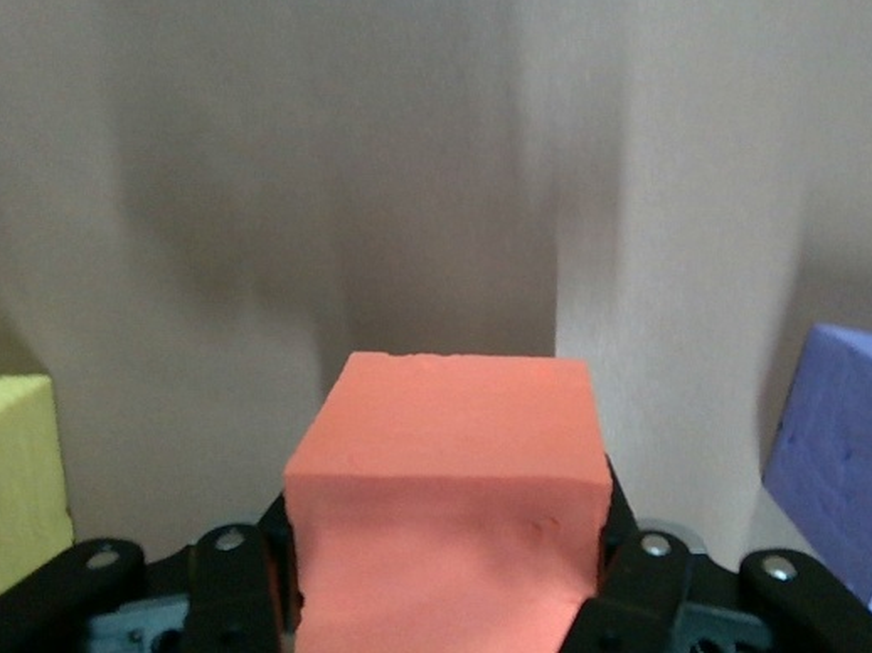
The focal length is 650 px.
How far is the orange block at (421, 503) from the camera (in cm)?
11.9
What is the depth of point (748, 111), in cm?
19.0
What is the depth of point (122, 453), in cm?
20.6
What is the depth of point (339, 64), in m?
0.18
